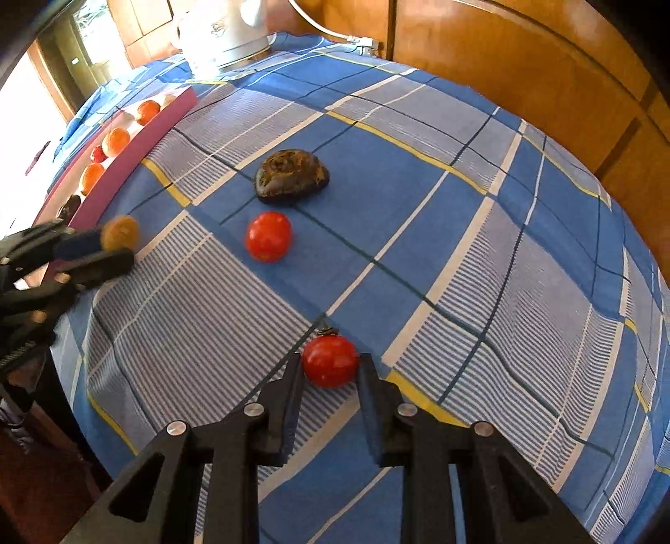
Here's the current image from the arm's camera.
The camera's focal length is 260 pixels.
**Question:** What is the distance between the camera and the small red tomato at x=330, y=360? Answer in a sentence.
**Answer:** The camera depth at the small red tomato at x=330, y=360 is 10.6 centimeters.

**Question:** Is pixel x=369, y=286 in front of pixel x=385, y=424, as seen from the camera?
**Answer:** no

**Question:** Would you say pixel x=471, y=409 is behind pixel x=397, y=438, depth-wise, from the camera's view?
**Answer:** yes

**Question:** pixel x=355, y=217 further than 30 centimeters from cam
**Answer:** no

